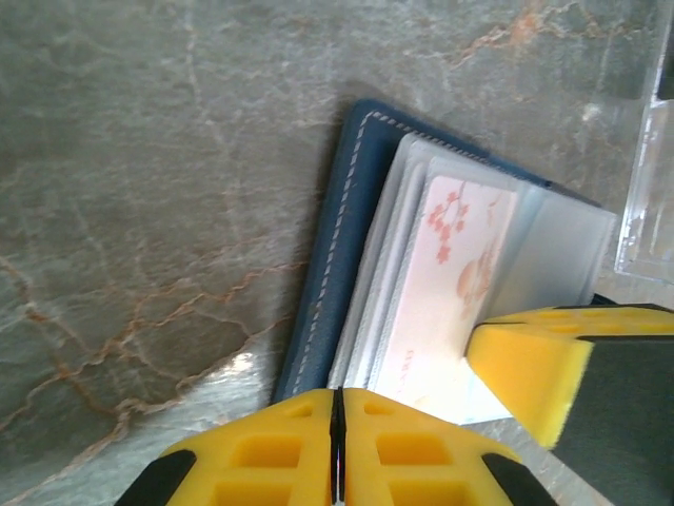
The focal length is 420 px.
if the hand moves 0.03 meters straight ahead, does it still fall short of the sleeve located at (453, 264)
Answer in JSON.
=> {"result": true}
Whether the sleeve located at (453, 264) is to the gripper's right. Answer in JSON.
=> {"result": true}
